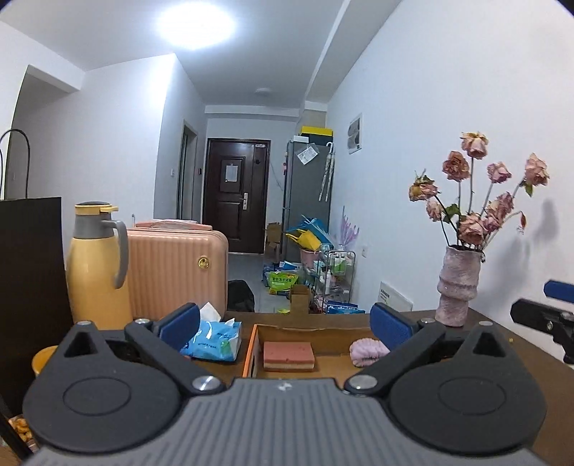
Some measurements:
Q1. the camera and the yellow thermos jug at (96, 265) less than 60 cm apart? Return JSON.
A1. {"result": true}

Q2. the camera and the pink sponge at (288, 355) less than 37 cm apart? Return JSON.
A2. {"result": false}

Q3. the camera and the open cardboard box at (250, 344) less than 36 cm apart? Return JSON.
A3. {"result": false}

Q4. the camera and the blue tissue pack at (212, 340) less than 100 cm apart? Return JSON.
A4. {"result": true}

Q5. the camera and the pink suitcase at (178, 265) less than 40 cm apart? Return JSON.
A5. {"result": false}

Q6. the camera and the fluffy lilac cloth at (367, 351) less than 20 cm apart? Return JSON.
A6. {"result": false}

